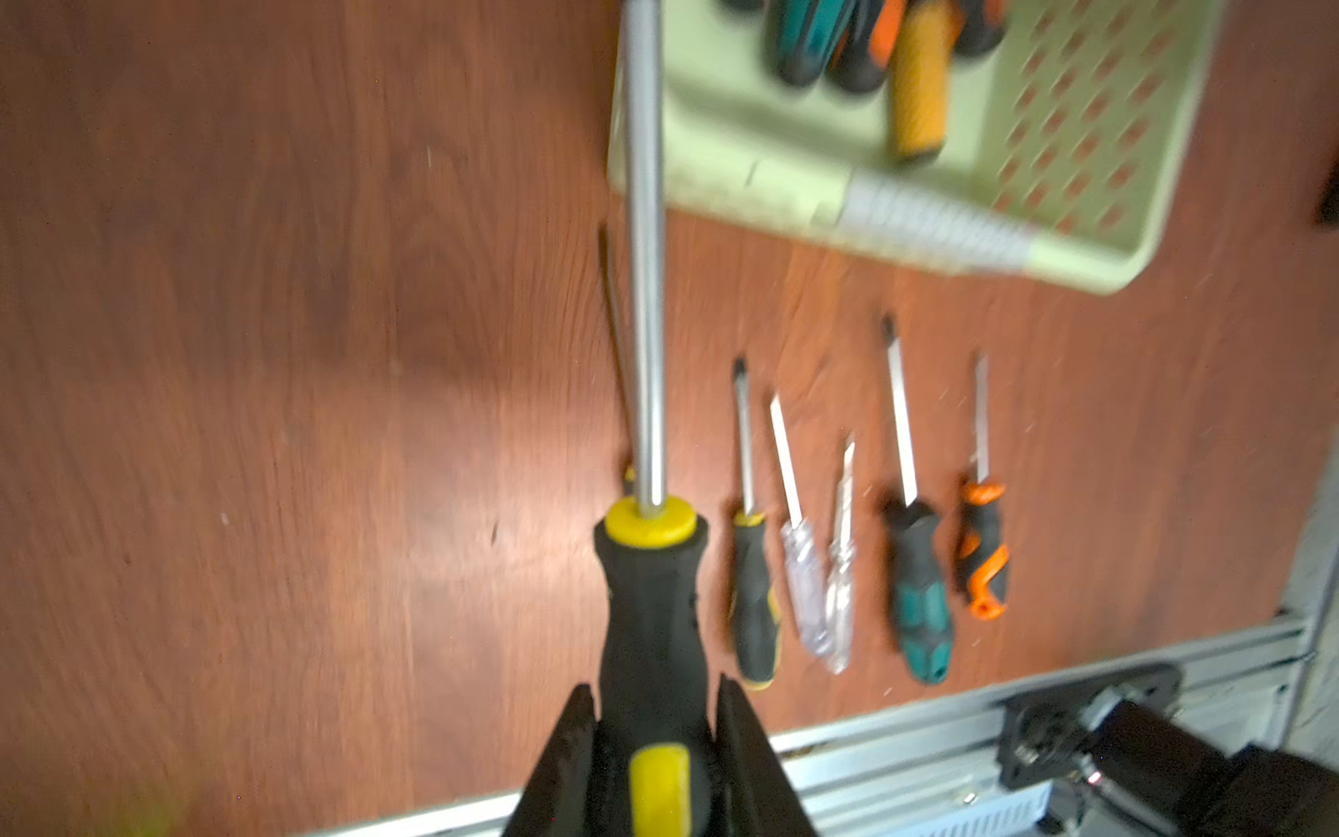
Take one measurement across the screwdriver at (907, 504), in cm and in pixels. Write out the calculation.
True size: about 20.4 cm
Edges: (884, 317), (930, 684)
Size in the image = sqrt((930 - 884)^2 + (684 - 317)^2) = 370 px
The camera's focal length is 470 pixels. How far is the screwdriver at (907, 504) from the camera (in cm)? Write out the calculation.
Depth = focal length * true size / size in the image = 470 * 20.4 / 370 = 25.9 cm
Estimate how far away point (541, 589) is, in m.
0.218
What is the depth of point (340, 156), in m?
0.165
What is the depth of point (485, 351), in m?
0.191
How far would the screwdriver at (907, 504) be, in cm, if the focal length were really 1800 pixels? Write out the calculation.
Depth = focal length * true size / size in the image = 1800 * 20.4 / 370 = 99.2 cm
